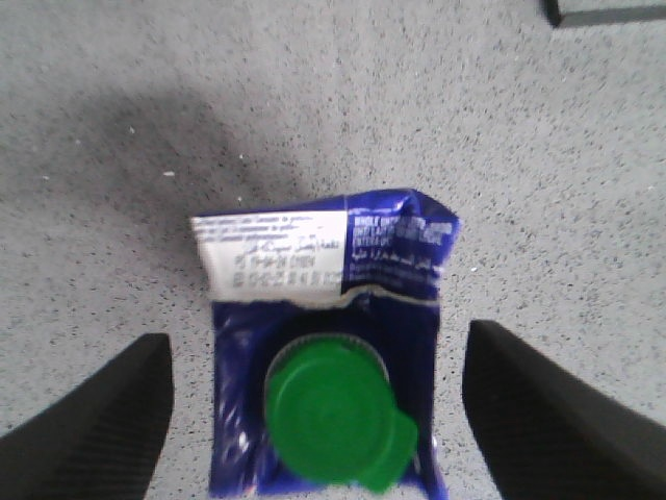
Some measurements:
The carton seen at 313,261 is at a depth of 5.0 inches.
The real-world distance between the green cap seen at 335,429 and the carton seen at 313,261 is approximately 1.6 inches.
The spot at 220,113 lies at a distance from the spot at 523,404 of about 12.0 inches.
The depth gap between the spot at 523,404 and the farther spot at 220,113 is 10.4 inches.
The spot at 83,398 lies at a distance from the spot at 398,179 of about 10.6 inches.
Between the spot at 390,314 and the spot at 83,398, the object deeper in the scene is the spot at 390,314.
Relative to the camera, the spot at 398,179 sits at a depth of 13.1 inches.
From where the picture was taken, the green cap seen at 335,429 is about 4.7 inches away.
